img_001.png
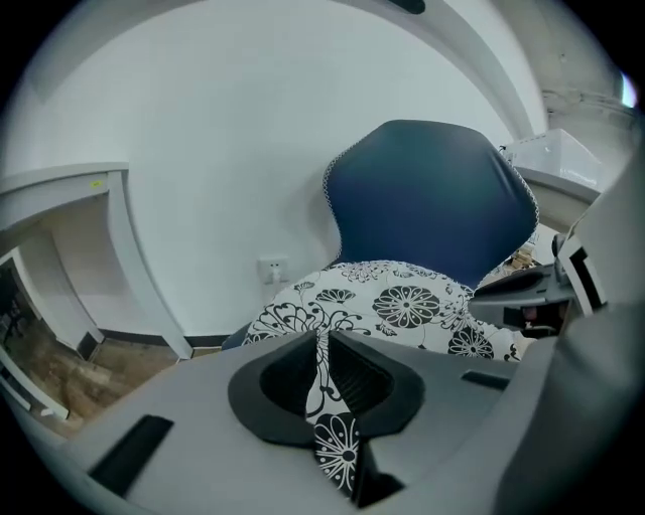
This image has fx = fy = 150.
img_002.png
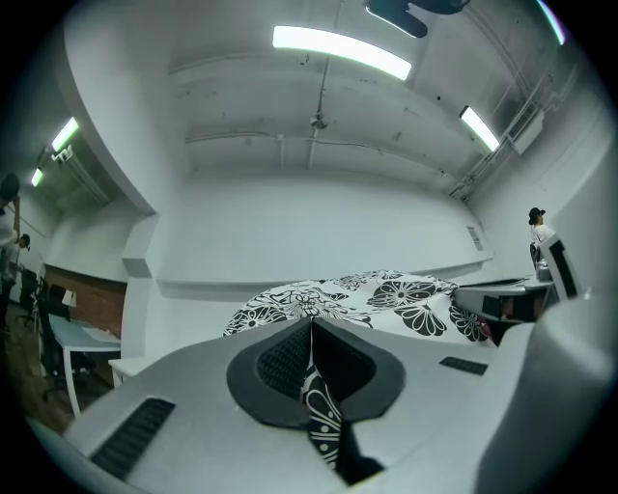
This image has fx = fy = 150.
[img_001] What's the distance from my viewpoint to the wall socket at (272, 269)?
roughly 17.3 inches
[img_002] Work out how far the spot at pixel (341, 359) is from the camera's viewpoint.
roughly 2.8 inches
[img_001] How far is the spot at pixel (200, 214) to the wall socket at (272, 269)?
roughly 10.0 inches
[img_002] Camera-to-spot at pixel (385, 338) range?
roughly 2.7 inches
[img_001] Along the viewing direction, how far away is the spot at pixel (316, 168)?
roughly 14.5 inches
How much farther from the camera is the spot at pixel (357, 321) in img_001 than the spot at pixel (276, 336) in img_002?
4.7 inches
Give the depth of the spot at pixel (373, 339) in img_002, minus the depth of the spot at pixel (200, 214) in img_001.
-10.3 inches
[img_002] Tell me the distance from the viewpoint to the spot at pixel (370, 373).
roughly 2.0 inches
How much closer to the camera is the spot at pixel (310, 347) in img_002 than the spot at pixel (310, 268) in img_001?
14.8 inches
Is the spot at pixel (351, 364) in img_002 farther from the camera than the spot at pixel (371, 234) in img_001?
no
